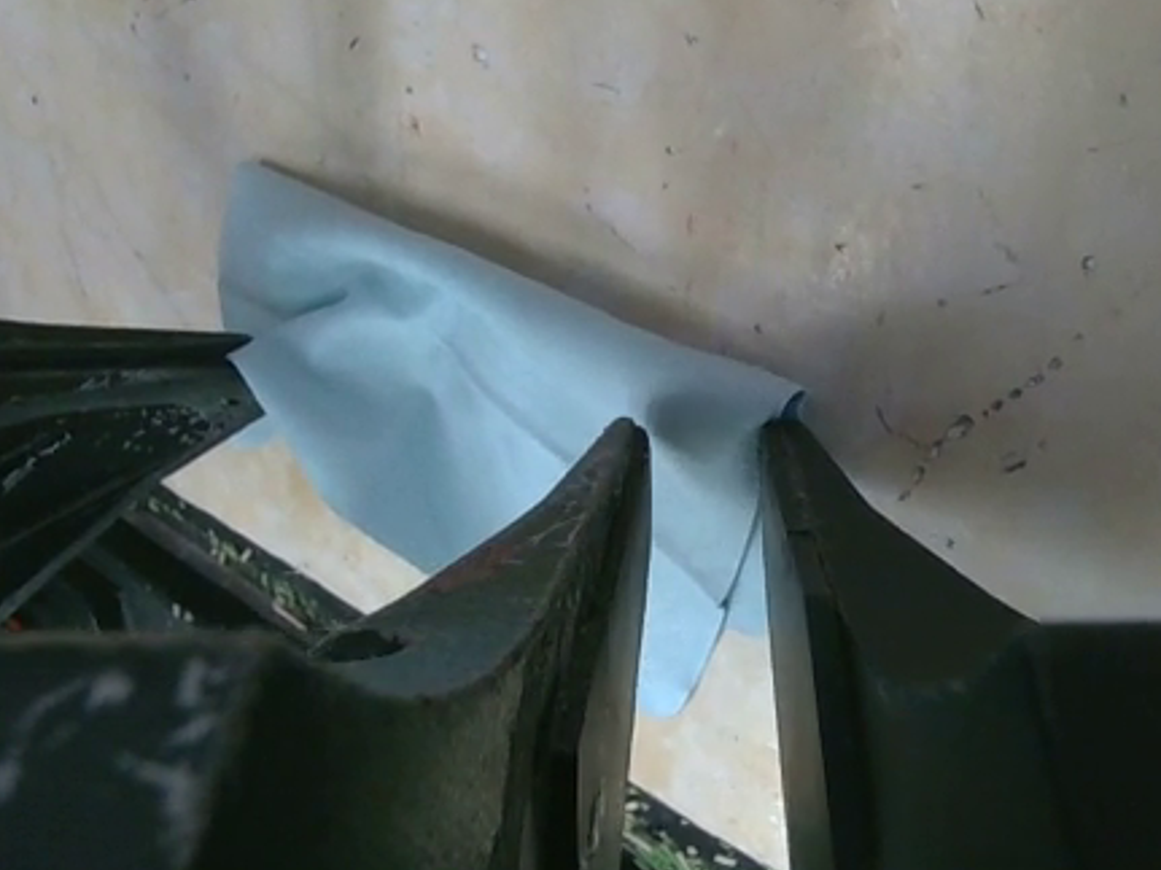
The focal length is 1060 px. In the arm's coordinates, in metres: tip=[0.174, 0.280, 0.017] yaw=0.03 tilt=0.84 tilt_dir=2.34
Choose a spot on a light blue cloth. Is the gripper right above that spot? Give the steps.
Light blue cloth: pixel (435, 386)
Going straight down, the gripper lands at: (732, 426)
Offset right in the image ≈ -0.069 m
Offset up in the image ≈ -0.011 m, after correcting for the viewing angle (in raw pixels, the point is above the landing spot)
Image right, in the arm's axes = (cos(yaw), sin(yaw)) = (cos(0.03), sin(0.03)) = (1.000, 0.030)
Image up, in the arm's axes = (-sin(yaw), cos(yaw)) = (-0.030, 1.000)
Move = offset right · image right + offset up · image up = -0.069 · (1.000, 0.030) + (-0.011) · (-0.030, 1.000) = (-0.069, -0.013) m
New position = tip + move = (0.174, 0.280) + (-0.069, -0.013) = (0.105, 0.267) m
Distance to move = √((-0.069)² + (-0.013)²) = 0.070 m
Lined up (within 0.02 m)? 0.070 ≥ 0.02, so no
